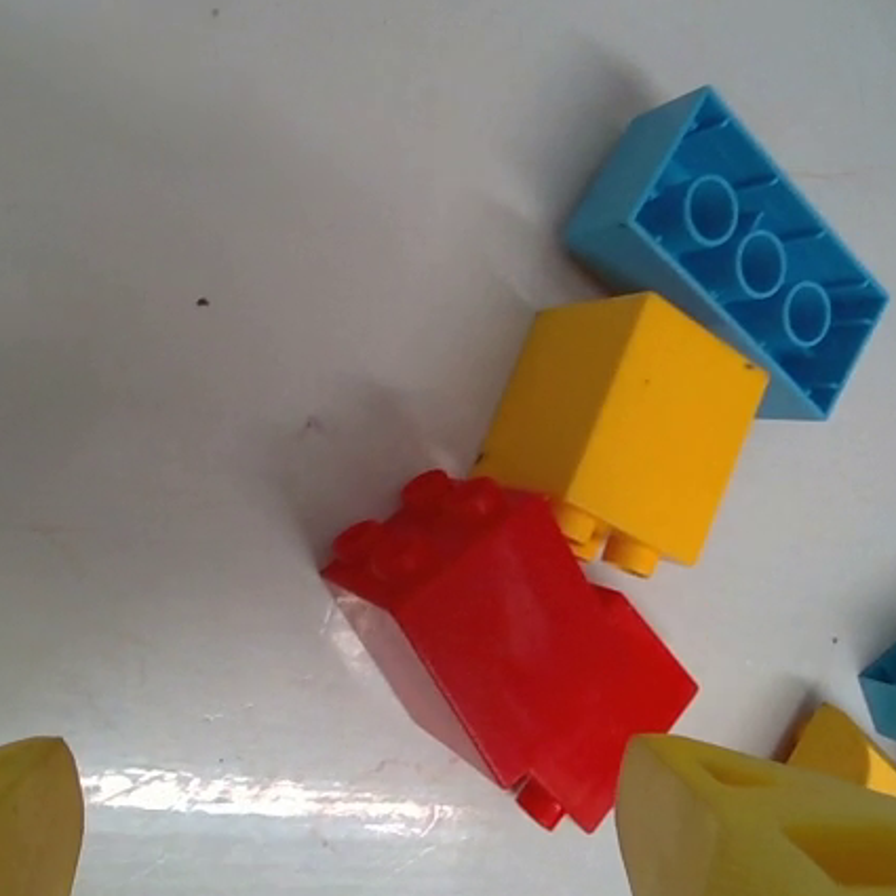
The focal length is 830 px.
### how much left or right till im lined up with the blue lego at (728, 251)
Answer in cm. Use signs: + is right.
7.3

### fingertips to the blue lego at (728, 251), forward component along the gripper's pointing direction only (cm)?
9.2

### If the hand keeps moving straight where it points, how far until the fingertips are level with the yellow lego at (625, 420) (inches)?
2.3

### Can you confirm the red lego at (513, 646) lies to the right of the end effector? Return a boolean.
true

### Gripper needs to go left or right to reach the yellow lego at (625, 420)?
right

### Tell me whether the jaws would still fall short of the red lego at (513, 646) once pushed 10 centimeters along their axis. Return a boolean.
false

